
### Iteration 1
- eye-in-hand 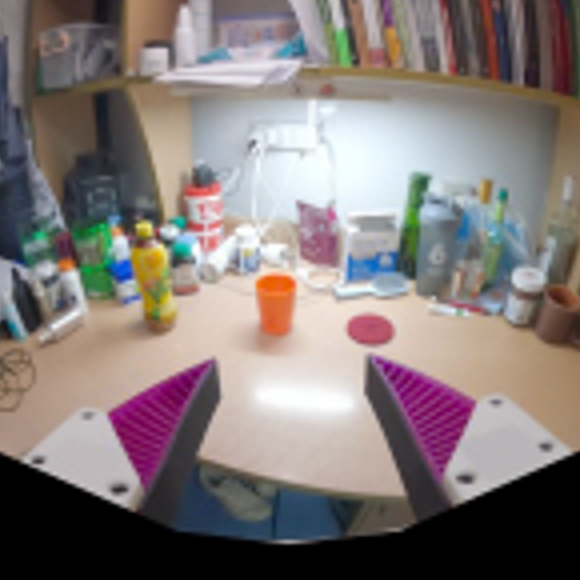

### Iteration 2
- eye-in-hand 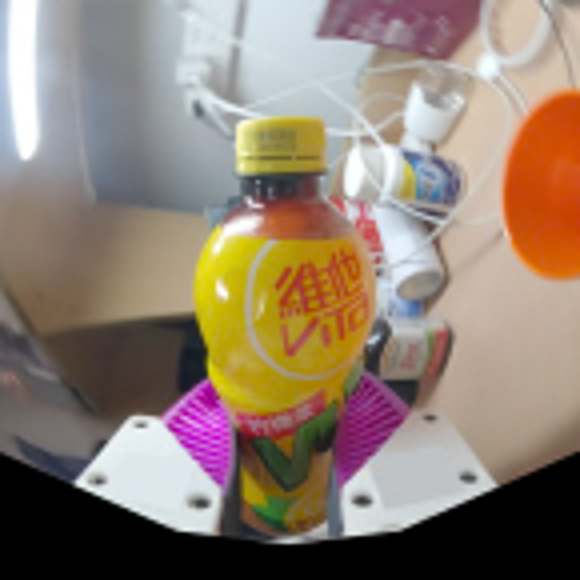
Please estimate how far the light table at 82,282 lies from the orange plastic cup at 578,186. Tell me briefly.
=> It comes to 0.513 meters.
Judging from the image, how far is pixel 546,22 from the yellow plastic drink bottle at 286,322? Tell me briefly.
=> About 0.282 meters apart.
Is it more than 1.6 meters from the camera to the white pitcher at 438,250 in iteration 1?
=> no
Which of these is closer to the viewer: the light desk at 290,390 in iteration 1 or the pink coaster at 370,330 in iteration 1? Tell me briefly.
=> The light desk, by the look of it.
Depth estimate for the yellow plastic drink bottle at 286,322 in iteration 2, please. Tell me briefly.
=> Around 0.082 meters.
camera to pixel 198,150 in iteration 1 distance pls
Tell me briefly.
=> 0.993 meters, roughly.
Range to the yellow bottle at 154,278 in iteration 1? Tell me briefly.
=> 0.578 meters or so.
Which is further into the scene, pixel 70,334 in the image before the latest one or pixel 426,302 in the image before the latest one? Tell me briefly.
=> Pixel 426,302 in the image before the latest one is farther.
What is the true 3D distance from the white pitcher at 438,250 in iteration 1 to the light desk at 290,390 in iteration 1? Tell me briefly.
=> Around 0.413 meters, point to point.
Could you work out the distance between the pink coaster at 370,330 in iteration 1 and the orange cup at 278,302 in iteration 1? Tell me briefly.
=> That's roughly 0.189 meters.
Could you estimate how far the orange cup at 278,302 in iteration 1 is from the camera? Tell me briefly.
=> Around 0.611 meters.
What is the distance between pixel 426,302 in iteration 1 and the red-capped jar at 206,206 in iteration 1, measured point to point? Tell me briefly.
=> About 0.581 meters, straight-line.
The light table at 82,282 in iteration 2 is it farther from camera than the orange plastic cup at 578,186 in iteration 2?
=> yes
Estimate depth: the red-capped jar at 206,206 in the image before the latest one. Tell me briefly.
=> It's roughly 0.851 meters from the lens.
